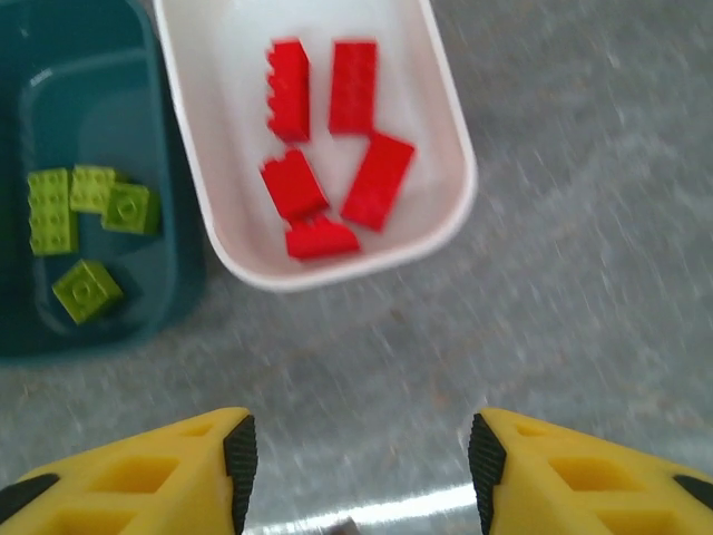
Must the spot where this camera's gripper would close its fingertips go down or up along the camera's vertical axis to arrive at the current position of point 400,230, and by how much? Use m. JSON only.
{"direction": "up", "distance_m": 0.059}

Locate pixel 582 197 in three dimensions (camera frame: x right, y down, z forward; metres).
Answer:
(0.153, -0.046, 0.300)

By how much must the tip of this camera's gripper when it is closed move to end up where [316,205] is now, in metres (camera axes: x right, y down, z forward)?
(-0.030, -0.074, 0.199)

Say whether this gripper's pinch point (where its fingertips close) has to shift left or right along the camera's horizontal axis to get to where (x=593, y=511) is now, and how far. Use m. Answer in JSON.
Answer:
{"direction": "right", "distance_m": 0.030}

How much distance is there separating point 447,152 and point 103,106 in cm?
27.5

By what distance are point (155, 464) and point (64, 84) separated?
15.31 inches

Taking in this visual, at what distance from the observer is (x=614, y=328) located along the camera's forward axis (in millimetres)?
292

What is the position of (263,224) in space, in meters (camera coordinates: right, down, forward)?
(-0.072, -0.029, 0.319)

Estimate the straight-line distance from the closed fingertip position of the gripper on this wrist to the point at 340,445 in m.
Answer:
0.24

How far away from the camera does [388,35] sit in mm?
319

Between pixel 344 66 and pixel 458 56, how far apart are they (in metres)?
0.09

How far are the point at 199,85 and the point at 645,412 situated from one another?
0.37 meters

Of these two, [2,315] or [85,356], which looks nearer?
[85,356]

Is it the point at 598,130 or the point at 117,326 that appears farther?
the point at 117,326

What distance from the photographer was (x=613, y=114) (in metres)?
0.30

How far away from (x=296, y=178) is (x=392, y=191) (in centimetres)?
6.4

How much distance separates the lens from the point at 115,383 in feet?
1.09

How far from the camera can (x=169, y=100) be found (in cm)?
27.7

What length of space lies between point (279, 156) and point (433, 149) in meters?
0.11

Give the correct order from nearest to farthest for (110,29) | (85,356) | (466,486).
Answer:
(85,356) → (466,486) → (110,29)

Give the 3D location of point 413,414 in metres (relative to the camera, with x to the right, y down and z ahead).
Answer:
(0.037, 0.105, 0.305)

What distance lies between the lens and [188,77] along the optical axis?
0.926ft

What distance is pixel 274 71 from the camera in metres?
0.30

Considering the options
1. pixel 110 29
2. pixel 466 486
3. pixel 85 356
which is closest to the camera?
pixel 85 356

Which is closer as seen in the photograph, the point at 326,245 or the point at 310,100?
the point at 326,245

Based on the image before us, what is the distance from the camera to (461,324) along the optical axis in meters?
0.30

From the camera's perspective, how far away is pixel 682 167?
293mm
